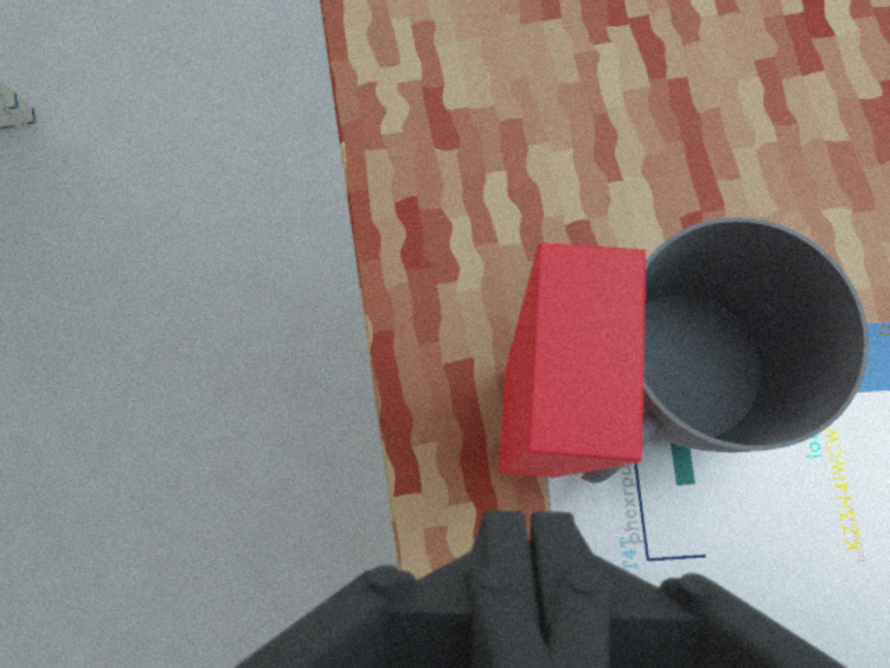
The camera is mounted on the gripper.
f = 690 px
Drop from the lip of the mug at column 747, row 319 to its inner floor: 8.3 centimetres
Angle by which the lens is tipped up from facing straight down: 13°
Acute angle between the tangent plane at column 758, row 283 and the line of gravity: 7°
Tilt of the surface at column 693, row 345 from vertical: 90°
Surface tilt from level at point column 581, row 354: 0°
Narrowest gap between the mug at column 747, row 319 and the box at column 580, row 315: 0.8 centimetres
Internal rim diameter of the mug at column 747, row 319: 9.4 centimetres
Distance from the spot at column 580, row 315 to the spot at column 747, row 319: 22.2 centimetres
